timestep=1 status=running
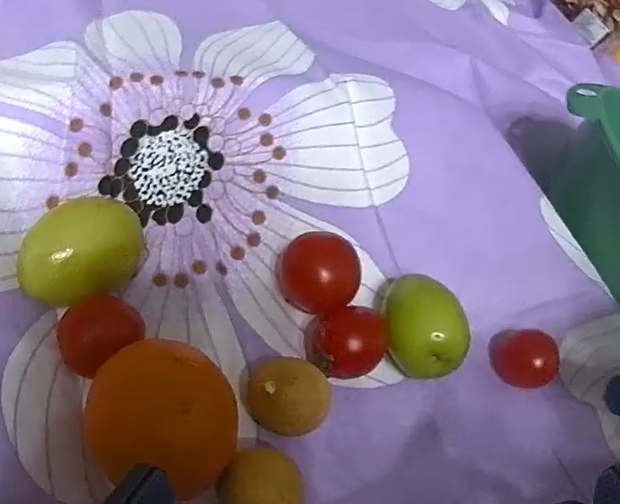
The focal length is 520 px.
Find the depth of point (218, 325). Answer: 18.9 cm
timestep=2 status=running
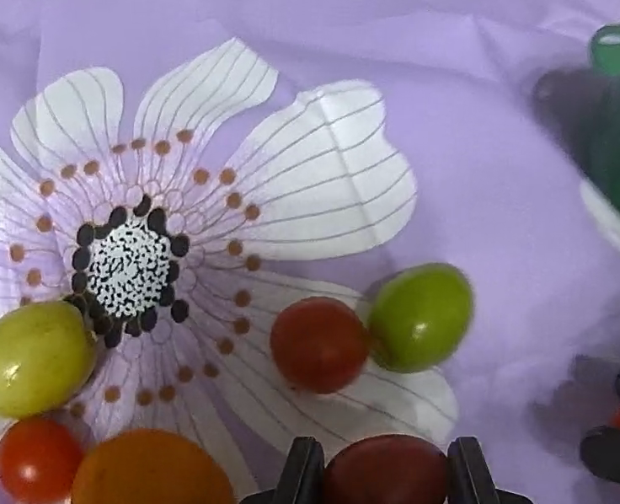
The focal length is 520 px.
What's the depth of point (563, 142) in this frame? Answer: 26.9 cm
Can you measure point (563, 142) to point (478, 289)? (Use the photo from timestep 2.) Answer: 13.3 cm
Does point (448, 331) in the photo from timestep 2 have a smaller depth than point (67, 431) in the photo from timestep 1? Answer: no
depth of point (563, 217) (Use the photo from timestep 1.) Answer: 27.9 cm
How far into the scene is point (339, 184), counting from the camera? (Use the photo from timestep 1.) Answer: 24.1 cm
